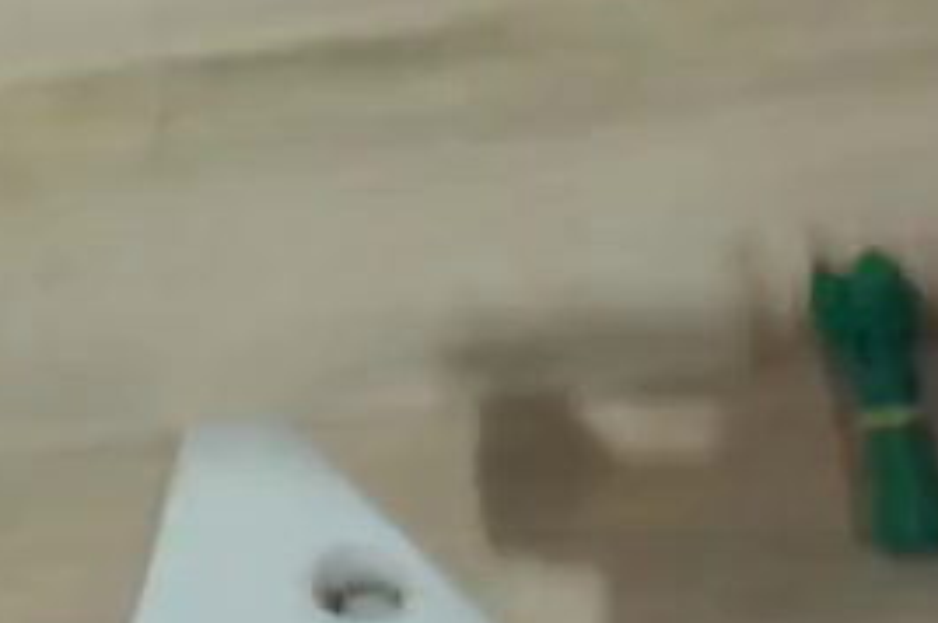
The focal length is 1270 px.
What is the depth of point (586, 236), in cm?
45.3
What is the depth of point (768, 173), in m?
0.451
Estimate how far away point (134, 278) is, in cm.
46.8
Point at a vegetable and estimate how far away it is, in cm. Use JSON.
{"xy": [887, 400], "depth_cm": 42.8}
